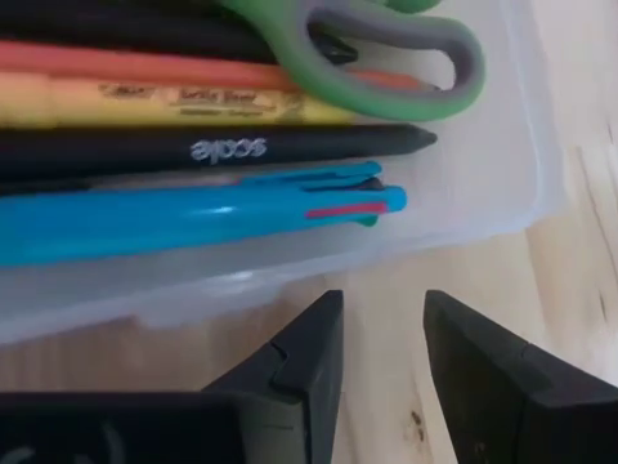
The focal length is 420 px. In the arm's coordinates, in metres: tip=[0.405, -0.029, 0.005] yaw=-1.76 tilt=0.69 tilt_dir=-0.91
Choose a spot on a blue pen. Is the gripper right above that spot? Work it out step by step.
Blue pen: pixel (52, 227)
Spot straight below the gripper: (343, 304)
Error right in the image ≈ -0.073 m
Error up in the image ≈ 0.015 m
Image right, in the arm's axes = (cos(yaw), sin(yaw)) = (cos(-1.76), sin(-1.76)) = (-0.188, -0.982)
Image up, in the arm's axes = (-sin(yaw), cos(yaw)) = (0.982, -0.188)
Move = error right × image right + error up × image up = -0.073 × (-0.188, -0.982) + 0.015 × (0.982, -0.188) = (0.028, 0.069) m
Target = tip + move = (0.405, -0.029) + (0.028, 0.069) = (0.433, 0.040) m
Distance to move = √(0.028² + 0.069²) = 0.074 m
Lined up (within 0.02 m)? 0.074 ≥ 0.02, so no
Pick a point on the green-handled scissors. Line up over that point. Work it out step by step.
Green-handled scissors: pixel (384, 21)
Spot straight below the gripper: (343, 304)
Error right in the image ≈ -0.002 m
Error up in the image ≈ 0.078 m
Image right, in the arm's axes = (cos(yaw), sin(yaw)) = (cos(-1.76), sin(-1.76)) = (-0.188, -0.982)
Image up, in the arm's axes = (-sin(yaw), cos(yaw)) = (0.982, -0.188)
Move = error right × image right + error up × image up = -0.002 × (-0.188, -0.982) + 0.078 × (0.982, -0.188) = (0.077, -0.013) m
Target = tip + move = (0.405, -0.029) + (0.077, -0.013) = (0.482, -0.042) m
Distance to move = √(0.077² + (-0.013)²) = 0.078 m
Lined up before moving (within 0.02 m)? 0.078 ≥ 0.02, so no
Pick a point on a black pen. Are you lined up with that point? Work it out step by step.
Black pen: pixel (89, 23)
Spot straight below the gripper: (343, 304)
Error right in the image ≈ -0.071 m
Error up in the image ≈ 0.058 m
Image right, in the arm's axes = (cos(yaw), sin(yaw)) = (cos(-1.76), sin(-1.76)) = (-0.188, -0.982)
Image up, in the arm's axes = (-sin(yaw), cos(yaw)) = (0.982, -0.188)
Move = error right × image right + error up × image up = -0.071 × (-0.188, -0.982) + 0.058 × (0.982, -0.188) = (0.070, 0.059) m
Target = tip + move = (0.405, -0.029) + (0.070, 0.059) = (0.475, 0.030) m
Distance to move = √(0.070² + 0.059²) = 0.092 m
Lined up (within 0.02 m)? 0.092 ≥ 0.02, so no
